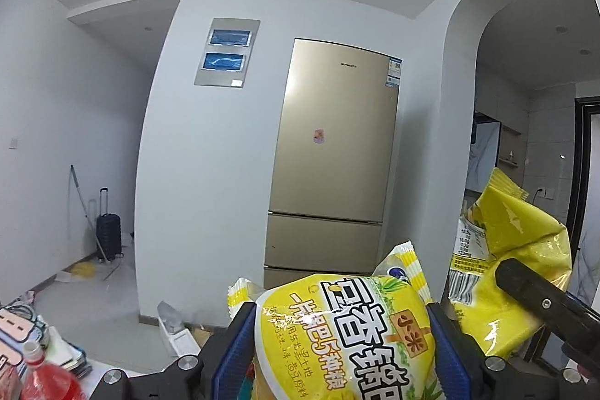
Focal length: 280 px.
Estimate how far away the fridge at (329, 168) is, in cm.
125.6
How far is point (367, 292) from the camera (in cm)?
9.9
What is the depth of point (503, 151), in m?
1.964
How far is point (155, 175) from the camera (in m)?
1.496
